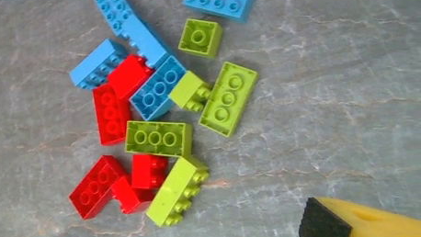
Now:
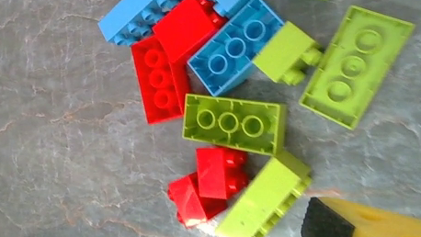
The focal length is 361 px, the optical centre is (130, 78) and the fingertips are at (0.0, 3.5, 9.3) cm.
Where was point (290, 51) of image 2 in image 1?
[190, 88]
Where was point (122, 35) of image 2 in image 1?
[86, 81]
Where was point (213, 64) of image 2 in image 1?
[146, 100]
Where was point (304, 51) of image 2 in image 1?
[198, 88]
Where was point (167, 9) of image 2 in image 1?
[117, 64]
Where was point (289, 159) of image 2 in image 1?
[193, 160]
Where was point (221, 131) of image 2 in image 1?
[150, 145]
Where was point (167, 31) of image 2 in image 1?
[117, 78]
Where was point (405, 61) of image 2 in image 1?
[257, 95]
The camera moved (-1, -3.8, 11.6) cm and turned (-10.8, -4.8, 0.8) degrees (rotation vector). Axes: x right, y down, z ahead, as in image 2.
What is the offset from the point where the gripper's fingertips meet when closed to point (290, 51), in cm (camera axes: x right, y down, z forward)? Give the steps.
In image 1: (190, 88)
Lens distortion: small
Without the rotation = (190, 88) rotated by (10.8, 4.8, -0.8) degrees = (222, 18)
Disparity in x = 222 − 290 = -68 px
Pixels from centre = 222 − 130 = 92 px
Depth = (focal length × move right − pixels from centre × move ahead) / disparity = (361 × (-1) − 92 × 11.6) / (-68) = (-361 − 1067.2) / (-68) = -1428.2 / (-68) = 21.0 cm
Right of the camera = (x − centre x) × depth / focal length = (290 − 130) × 21.0 / 361 = 9.3 cm
Down from the camera = (y − centre y) × depth / focal length = (51 − 78) × 21.0 / 361 = -1.6 cm
Offset = (right, down, depth) − fingertips = (9.3, -1.6, 21.0) − (0.0, 3.5, 9.3) = (9.3, -5.1, 11.7) cm
Between the fingers? no
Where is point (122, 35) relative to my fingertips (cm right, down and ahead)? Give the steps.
In image 1: (86, 81)
Lens distortion: small
Without the rotation = (86, 81) rotated by (10.8, 4.8, -0.8) degrees = (116, 13)
Disparity in y = 13 − 35 = -22 px
Pixels from centre = 13 − 78 = -65 px
Depth = (focal length × move down − pixels from centre × move ahead) / disparity = (361 × (-3.8) − (-65) × 11.6) / (-22) = (-1371.8 − (-754)) / (-22) = -617.8 / (-22) = 28.1 cm
Right of the camera = (x − centre x) × depth / focal length = (122 − 130) × 28.1 / 361 = -0.6 cm
Down from the camera = (y − centre y) × depth / focal length = (35 − 78) × 28.1 / 361 = -3.3 cm
Offset = (right, down, depth) − fingertips = (-0.6, -3.3, 28.1) − (0.0, 3.5, 9.3) = (-0.6, -6.8, 18.8) cm
Between the fingers? no
